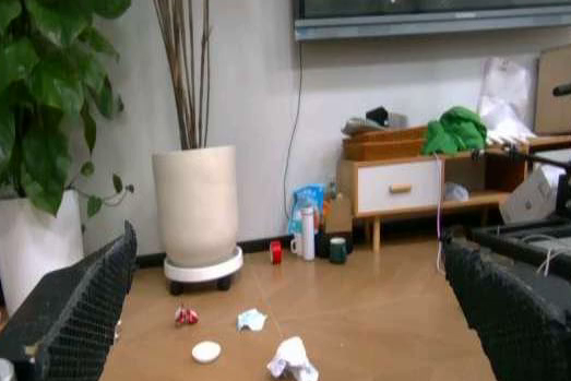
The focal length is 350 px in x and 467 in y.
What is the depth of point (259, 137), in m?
2.089
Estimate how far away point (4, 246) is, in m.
1.507
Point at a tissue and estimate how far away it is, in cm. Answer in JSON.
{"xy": [290, 358], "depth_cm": 99.8}
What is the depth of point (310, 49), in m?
2.064
